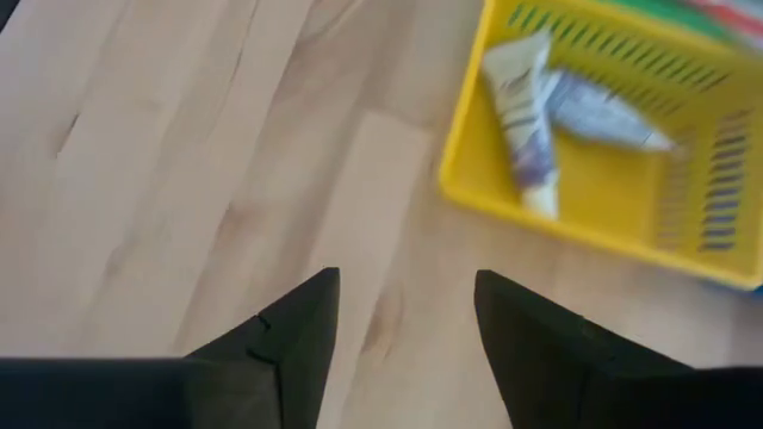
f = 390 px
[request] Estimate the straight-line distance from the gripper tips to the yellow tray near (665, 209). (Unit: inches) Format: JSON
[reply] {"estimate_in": 7.7}
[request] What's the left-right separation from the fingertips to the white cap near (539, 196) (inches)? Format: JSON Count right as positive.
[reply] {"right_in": 3.0}
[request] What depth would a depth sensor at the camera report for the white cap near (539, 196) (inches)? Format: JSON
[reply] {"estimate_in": 8.1}
